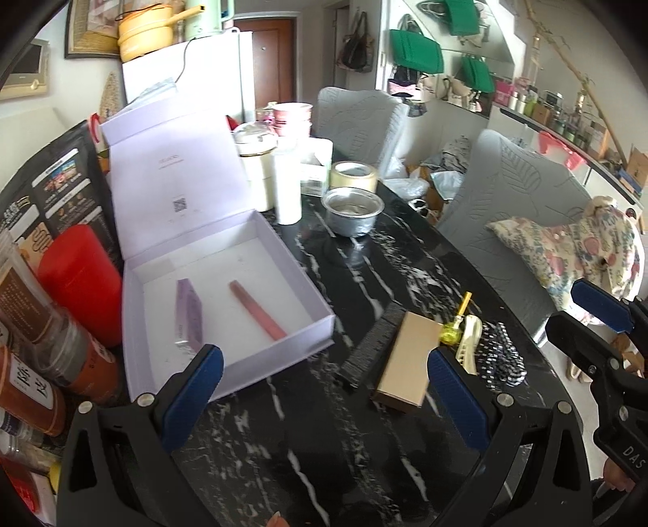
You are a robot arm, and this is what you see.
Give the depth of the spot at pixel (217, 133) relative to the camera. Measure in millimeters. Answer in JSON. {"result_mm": 342}
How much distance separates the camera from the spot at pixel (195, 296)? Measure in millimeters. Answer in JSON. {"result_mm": 282}
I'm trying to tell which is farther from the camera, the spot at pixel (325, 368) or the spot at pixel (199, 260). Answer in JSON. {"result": "spot at pixel (199, 260)"}
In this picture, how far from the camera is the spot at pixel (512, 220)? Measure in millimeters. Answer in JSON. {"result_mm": 385}
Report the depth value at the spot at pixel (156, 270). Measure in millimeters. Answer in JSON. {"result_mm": 323}
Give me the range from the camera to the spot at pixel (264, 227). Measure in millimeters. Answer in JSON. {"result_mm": 348}
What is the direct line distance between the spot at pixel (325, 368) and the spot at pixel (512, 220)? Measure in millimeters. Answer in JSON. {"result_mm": 453}
